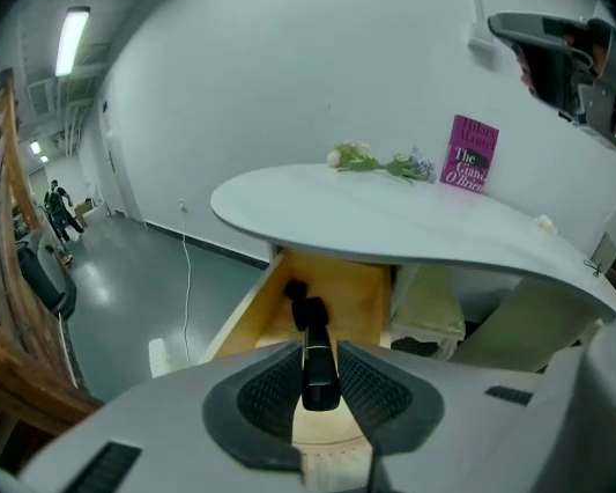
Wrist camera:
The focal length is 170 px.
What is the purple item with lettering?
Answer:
A book
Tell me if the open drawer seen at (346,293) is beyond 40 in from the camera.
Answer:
no
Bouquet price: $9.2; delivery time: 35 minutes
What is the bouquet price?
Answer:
$9.2
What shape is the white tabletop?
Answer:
It has a curvy outline with a rounded left end.
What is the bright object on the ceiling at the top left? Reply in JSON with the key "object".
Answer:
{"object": "ceiling light"}
